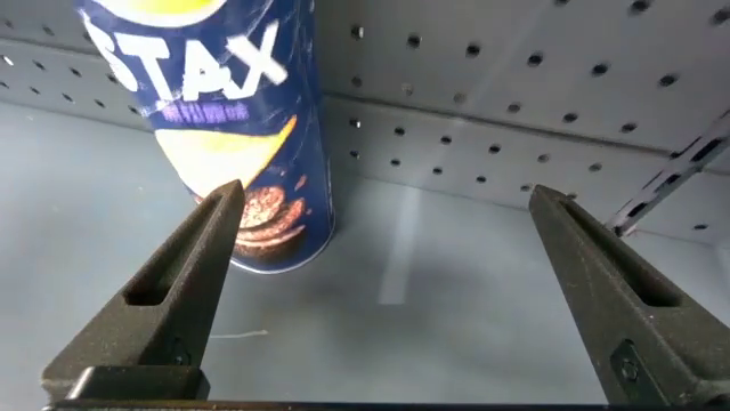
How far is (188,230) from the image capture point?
0.094m

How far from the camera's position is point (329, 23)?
153 millimetres

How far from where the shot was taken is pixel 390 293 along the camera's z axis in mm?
185

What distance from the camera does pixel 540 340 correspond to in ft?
0.564

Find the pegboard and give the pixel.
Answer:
(514, 69)

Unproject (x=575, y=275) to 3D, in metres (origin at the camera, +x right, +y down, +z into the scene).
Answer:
(0.054, 0.017, 0.095)

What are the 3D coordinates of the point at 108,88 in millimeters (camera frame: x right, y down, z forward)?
(-157, -73, 225)

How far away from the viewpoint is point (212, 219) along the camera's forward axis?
0.096 m

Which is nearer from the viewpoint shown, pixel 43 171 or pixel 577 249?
pixel 577 249

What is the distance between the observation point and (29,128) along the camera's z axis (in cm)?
25.8

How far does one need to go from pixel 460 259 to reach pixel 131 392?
161 mm

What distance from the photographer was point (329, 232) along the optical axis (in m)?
0.195

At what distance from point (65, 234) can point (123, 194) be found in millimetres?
37

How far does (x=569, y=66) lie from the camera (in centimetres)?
14.2

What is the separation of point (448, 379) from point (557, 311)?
0.064 meters

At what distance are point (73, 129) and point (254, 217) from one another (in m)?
0.189

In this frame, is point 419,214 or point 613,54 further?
point 419,214

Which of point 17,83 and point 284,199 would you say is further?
point 17,83
